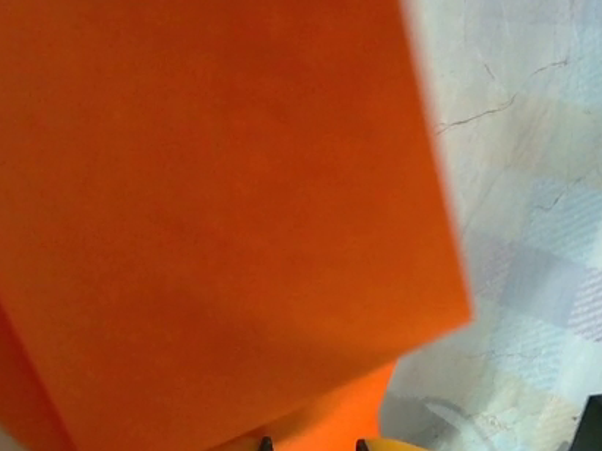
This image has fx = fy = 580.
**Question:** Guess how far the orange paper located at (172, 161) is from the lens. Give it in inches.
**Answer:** 2.5 in

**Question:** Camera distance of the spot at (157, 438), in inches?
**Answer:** 2.9 in

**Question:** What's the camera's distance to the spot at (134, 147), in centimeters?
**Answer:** 6.1 cm

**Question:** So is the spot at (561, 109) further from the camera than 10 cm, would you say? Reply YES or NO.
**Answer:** YES

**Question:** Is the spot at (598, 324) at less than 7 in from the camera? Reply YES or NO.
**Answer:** NO

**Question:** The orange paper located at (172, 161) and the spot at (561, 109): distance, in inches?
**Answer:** 5.8 in

